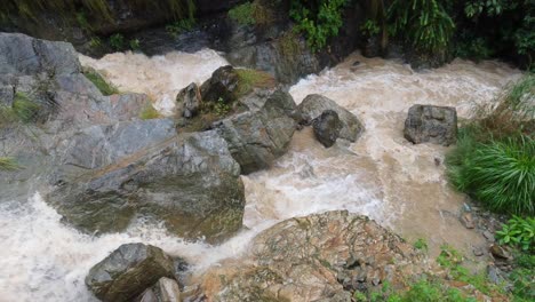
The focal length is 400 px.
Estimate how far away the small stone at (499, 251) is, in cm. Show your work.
Edges: (489, 247), (511, 257)
True size: about 29.8 cm
Apparent size = sqrt((511 - 489)^2 + (257 - 247)^2) = 24 px
Distance from the camera = focal length * true size / apparent size = 400 * 29.8 / 24 = 496.7 cm
